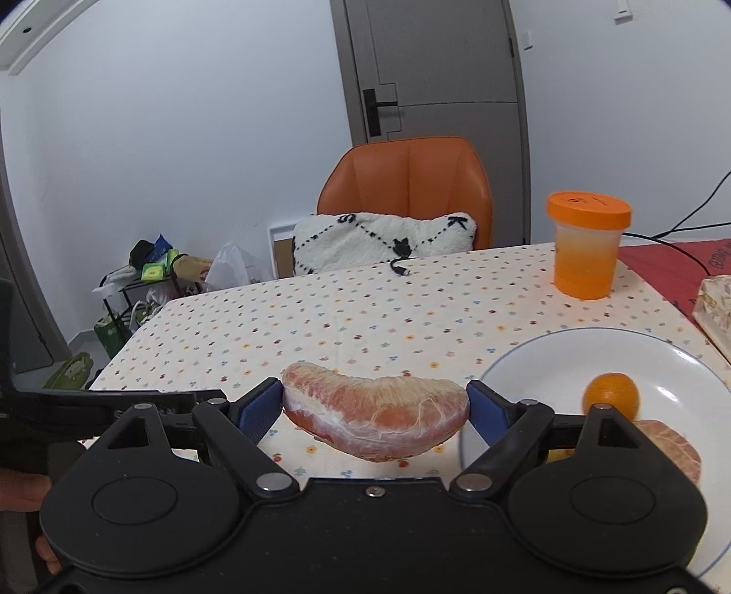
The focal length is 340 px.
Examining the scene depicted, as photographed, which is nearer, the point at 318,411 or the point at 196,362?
the point at 318,411

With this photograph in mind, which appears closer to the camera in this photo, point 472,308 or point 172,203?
point 472,308

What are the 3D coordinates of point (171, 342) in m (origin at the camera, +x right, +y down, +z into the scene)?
(-0.259, 0.052, 0.379)

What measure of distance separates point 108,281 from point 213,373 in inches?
70.45

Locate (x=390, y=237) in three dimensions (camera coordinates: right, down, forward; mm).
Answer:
(38, -153, 803)

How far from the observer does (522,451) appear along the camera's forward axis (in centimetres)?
6.6

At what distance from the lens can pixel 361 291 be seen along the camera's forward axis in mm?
428

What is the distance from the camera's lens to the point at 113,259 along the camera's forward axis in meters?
1.665

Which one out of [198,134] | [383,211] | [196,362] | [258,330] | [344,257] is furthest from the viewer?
[198,134]

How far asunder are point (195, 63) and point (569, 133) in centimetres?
175.1

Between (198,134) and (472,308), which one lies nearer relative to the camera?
(472,308)

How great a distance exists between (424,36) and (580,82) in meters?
0.752

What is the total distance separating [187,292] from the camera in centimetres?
167.4

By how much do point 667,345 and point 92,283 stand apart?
2.632 metres

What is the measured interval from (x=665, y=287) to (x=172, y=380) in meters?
0.589

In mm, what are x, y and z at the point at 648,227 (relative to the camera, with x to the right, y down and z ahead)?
(832, -228, 779)

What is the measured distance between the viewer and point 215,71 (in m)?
1.254

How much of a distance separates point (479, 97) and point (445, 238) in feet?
3.581

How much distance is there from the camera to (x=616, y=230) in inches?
11.04

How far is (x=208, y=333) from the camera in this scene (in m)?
0.389

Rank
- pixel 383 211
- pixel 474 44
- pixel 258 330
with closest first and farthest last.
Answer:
1. pixel 258 330
2. pixel 383 211
3. pixel 474 44

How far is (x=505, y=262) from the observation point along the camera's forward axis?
442 mm

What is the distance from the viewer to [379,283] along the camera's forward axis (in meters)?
0.438
